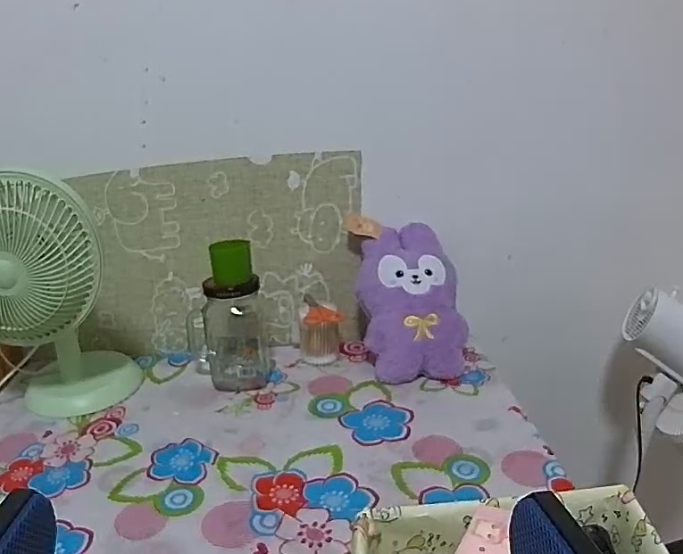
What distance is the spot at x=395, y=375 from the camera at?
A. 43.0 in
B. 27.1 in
B. 27.1 in
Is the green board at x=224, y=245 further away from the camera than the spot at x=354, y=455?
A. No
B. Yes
B. Yes
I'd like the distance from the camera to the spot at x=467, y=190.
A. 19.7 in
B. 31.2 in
B. 31.2 in
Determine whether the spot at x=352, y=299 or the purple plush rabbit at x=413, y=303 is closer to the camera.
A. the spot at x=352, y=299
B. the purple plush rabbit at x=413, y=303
B. the purple plush rabbit at x=413, y=303
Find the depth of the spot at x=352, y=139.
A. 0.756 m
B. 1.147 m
A. 0.756 m
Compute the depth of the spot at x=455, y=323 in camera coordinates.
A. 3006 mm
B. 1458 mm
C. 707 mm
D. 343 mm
C. 707 mm
